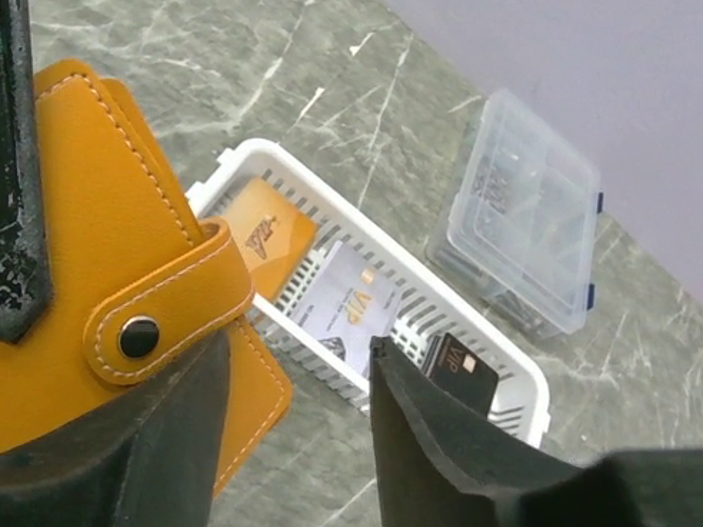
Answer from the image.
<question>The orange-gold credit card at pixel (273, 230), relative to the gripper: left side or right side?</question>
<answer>Left!</answer>
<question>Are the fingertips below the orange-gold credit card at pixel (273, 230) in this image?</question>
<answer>Yep.</answer>
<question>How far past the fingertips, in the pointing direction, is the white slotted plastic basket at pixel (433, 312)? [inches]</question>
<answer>About 6.9 in along the axis.</answer>
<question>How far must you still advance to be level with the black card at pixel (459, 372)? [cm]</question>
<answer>14.2 cm from the fingertips.</answer>
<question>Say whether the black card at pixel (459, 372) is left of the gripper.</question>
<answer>nope</answer>
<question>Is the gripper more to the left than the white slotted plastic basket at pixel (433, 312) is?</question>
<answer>yep</answer>
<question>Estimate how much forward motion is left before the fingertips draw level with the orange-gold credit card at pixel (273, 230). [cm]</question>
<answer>Approximately 19.5 cm.</answer>
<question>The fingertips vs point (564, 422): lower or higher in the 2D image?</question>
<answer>In the 2D image, the fingertips appear higher than point (564, 422).</answer>
